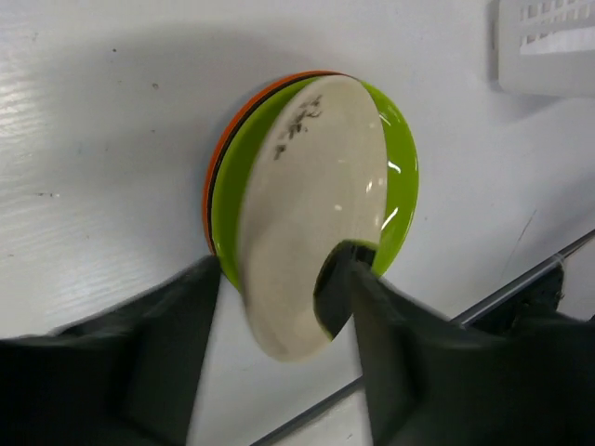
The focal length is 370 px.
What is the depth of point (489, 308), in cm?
42.9
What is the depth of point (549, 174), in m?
0.418
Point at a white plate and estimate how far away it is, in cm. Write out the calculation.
Location: (339, 163)
Opposite edges: (287, 360), (336, 75)
Span in the image = sqrt((336 - 287)**2 + (360 - 75)**2) = 289 px
Physical span ~ 15.7 cm
Distance from the camera = focal length * physical span / span in the image = 370 * 15.7 / 289 = 20.1 cm
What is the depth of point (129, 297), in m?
0.210
